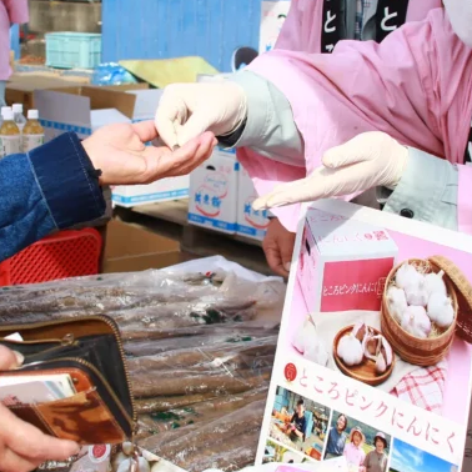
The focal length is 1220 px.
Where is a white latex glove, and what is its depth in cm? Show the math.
Position in the image: (346, 171)
Edges: (254, 206), (407, 149)
Span in the image = sqrt((407 - 254)^2 + (206 - 149)^2) = 163 px
Physical span ≈ 17.8 cm
Distance from the camera = focal length * physical span / span in the image = 1220 * 17.8 / 163 = 133.2 cm
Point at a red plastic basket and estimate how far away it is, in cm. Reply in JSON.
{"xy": [41, 262], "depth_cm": 242.7}
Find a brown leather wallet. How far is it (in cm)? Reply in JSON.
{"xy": [49, 356], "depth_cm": 105.9}
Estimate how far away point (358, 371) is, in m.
1.25
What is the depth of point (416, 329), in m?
1.21
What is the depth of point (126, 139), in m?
1.49
